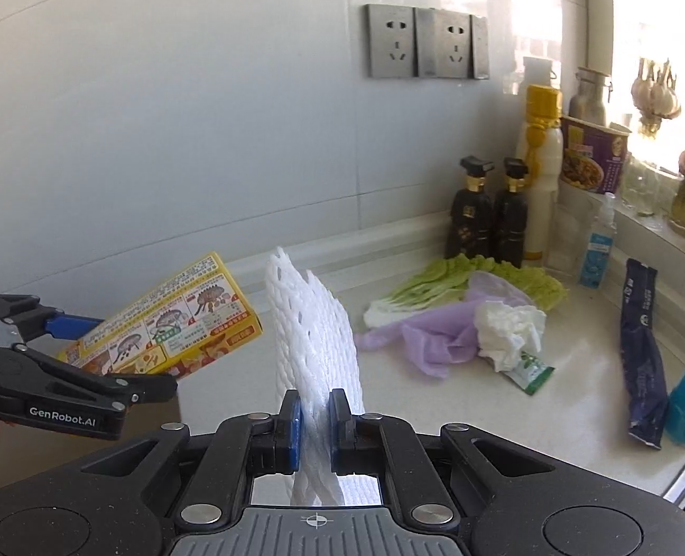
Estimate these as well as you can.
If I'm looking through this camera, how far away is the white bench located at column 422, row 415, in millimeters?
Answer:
341 millimeters
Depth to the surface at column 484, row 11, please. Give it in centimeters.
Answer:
42.1 centimeters
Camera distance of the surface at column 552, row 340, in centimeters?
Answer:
41.6 centimeters
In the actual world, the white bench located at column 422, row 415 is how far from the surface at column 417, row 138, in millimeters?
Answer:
335 millimeters
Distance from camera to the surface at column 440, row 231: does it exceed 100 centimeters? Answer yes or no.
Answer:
no
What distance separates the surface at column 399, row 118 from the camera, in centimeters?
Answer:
46.0 centimeters
